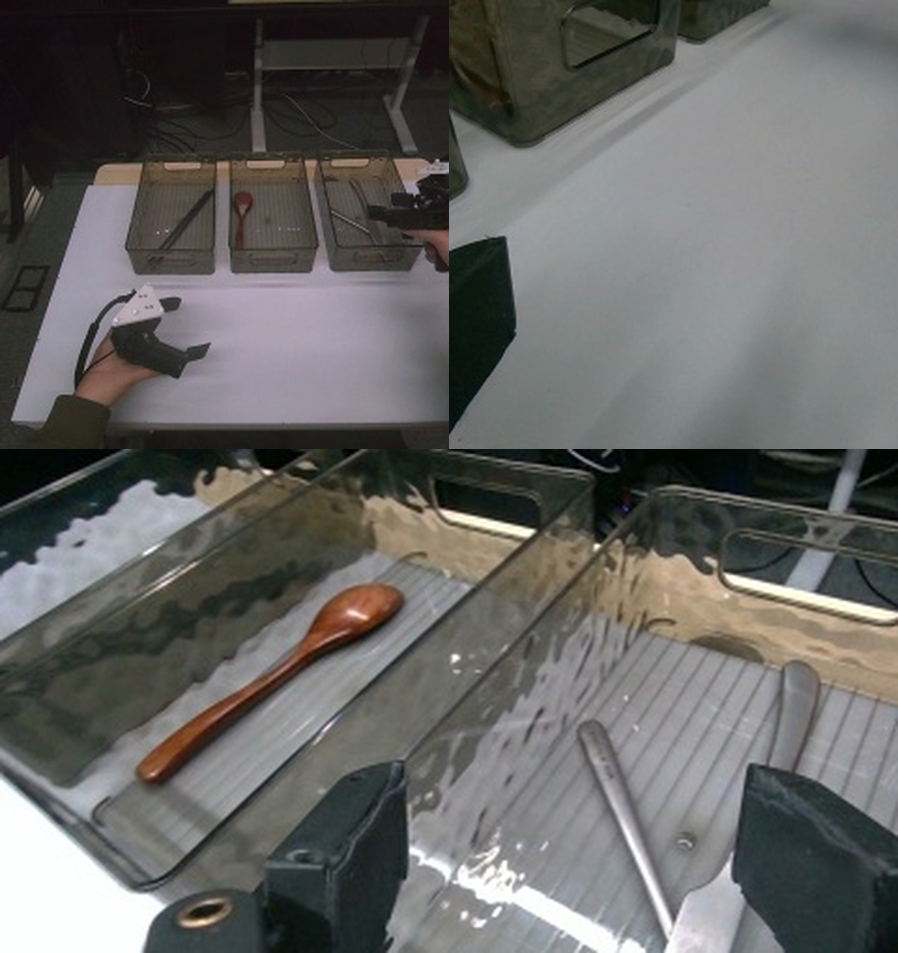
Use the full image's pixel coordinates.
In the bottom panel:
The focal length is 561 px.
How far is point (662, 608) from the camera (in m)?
0.301
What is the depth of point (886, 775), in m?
0.233
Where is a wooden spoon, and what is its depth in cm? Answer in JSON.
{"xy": [273, 681], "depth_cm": 31.9}
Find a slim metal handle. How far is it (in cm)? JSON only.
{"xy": [624, 818], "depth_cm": 23.3}
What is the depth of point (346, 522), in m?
0.365
